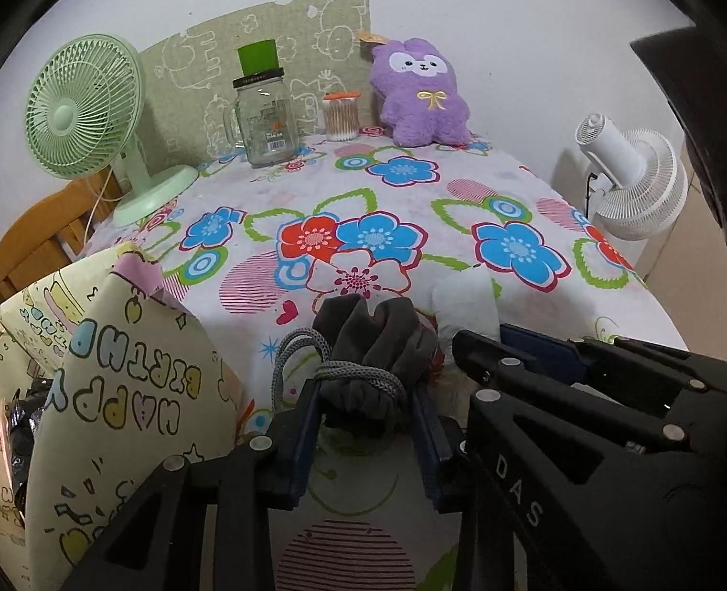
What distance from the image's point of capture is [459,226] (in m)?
0.227

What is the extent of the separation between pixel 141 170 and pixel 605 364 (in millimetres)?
572

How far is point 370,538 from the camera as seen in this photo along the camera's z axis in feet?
0.291

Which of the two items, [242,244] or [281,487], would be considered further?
[242,244]

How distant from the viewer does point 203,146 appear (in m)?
0.446

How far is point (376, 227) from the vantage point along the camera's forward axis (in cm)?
23.4

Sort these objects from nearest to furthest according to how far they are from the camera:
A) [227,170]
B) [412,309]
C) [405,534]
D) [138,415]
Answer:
1. [138,415]
2. [405,534]
3. [412,309]
4. [227,170]

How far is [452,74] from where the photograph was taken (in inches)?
13.74

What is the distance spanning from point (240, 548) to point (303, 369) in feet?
0.369

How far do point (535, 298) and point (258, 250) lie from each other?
0.210 m

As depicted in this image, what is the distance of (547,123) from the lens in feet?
1.585

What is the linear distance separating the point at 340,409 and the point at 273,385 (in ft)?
0.163

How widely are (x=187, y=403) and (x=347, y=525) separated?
0.262 feet

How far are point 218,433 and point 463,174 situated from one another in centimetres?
33.0

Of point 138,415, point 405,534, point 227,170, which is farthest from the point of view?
point 227,170

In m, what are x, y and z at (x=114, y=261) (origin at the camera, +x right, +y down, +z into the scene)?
(-0.082, -0.013, 0.071)

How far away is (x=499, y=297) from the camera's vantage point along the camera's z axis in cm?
17.2

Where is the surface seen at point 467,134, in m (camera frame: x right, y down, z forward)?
(0.154, -0.242, 0.373)

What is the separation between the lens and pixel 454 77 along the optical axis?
35.4cm

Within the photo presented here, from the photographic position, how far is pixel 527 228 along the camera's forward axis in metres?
0.224

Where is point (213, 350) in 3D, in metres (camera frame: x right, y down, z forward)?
(-0.065, 0.023, 0.114)

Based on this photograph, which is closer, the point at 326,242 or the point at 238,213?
the point at 326,242

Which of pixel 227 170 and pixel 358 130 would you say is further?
pixel 358 130
